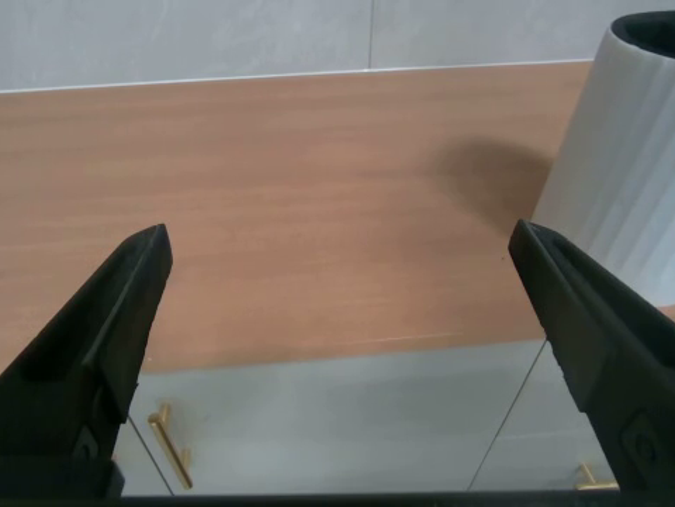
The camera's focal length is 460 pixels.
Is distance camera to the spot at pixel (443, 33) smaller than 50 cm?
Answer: No
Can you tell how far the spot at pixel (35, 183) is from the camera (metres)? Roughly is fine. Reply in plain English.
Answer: The range from the camera to the spot at pixel (35, 183) is 0.53 m.
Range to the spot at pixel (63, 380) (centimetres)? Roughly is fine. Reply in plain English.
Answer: The range from the camera to the spot at pixel (63, 380) is 8 cm.
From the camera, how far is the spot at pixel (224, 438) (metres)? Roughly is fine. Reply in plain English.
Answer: Seen from the camera, the spot at pixel (224, 438) lies at a depth of 0.44 m.
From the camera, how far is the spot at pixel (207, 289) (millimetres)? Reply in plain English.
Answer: The spot at pixel (207, 289) sits 405 mm from the camera.
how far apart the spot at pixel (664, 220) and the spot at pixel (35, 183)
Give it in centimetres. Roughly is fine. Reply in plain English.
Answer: The distance from the spot at pixel (664, 220) to the spot at pixel (35, 183) is 63 cm.
